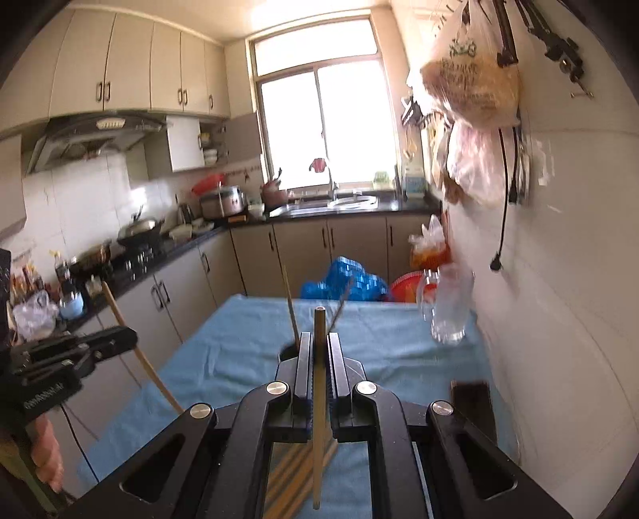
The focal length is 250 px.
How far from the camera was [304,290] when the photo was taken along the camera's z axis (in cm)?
97.9

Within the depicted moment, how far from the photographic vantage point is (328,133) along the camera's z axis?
5.979 ft

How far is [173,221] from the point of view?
1.753 metres

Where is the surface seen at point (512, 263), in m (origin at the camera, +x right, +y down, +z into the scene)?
(0.514, -0.032, 0.487)

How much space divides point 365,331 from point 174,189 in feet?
6.425

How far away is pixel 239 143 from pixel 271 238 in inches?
41.67

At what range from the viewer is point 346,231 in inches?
58.83

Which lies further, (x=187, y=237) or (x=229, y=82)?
(x=229, y=82)

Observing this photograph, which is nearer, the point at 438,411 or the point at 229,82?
the point at 438,411

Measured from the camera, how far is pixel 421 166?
1.532m

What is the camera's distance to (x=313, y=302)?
68.1cm

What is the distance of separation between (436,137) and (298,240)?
1.055 m

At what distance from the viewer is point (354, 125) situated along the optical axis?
5.702 ft

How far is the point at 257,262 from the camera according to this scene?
176.5 cm

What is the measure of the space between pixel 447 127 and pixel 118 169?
6.247 ft

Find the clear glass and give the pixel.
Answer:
[449,311]

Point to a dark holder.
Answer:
[288,351]

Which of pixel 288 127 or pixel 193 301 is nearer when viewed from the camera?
pixel 193 301

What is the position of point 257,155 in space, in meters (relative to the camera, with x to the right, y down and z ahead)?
(-0.510, -1.059, 1.944)
